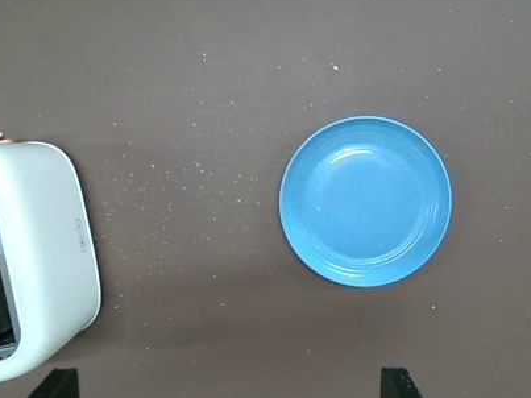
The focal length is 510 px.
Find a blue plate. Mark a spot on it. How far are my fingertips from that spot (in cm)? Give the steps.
Where the fingertips would meet: at (232, 379), depth ~ 16.4 cm
Blue plate: at (366, 197), depth ~ 60.2 cm
Ahead = object depth - fingertip depth = 60.2 - 16.4 = 43.8 cm
Right of the fingertips ~ 13.1 cm
Down from the fingertips ~ -5.0 cm
Total distance = sqrt(ahead**2 + right**2 + down**2) = sqrt(43.8**2 + 13.1**2 + (-5.0)**2) = 46.0 cm
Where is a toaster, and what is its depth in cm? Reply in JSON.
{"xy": [3, 199], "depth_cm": 45.3}
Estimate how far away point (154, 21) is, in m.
0.599
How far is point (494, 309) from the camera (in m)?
0.618
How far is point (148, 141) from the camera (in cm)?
60.9
